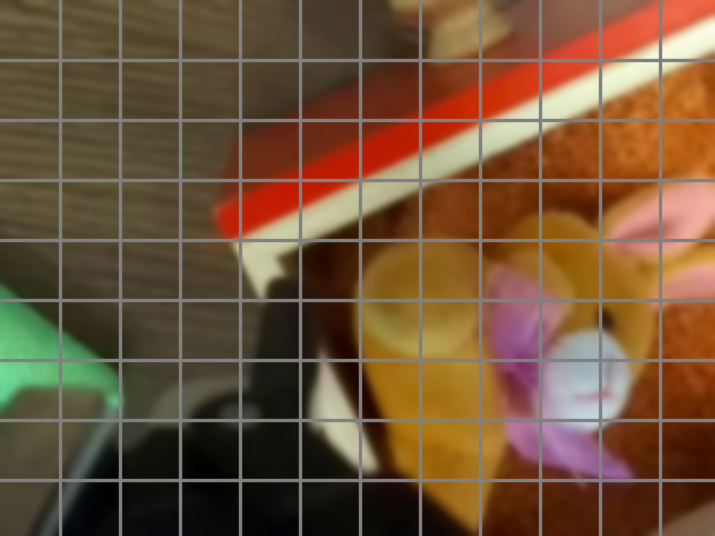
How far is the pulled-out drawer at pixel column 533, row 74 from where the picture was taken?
The depth at the pulled-out drawer at pixel column 533, row 74 is 18.6 cm.
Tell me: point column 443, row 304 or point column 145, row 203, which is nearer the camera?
Looking at point column 443, row 304 and point column 145, row 203, the camera sits closer to point column 443, row 304.
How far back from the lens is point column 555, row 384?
Measured from the camera, point column 555, row 384 is 18.8 cm away.
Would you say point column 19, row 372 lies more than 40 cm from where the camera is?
no
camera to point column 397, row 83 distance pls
Point column 397, row 83 has a depth from the camera of 23.3 cm.
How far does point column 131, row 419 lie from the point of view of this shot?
The camera's distance to point column 131, row 419 comes out to 30.8 cm.
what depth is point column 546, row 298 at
In camera coordinates, point column 546, row 298 has a depth of 18.8 cm.
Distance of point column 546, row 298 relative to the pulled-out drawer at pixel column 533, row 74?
The 3D distance between the pulled-out drawer at pixel column 533, row 74 and point column 546, row 298 comes to 3.9 cm.
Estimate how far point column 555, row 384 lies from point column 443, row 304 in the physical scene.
The 3D distance between point column 443, row 304 and point column 555, row 384 comes to 2.4 cm.
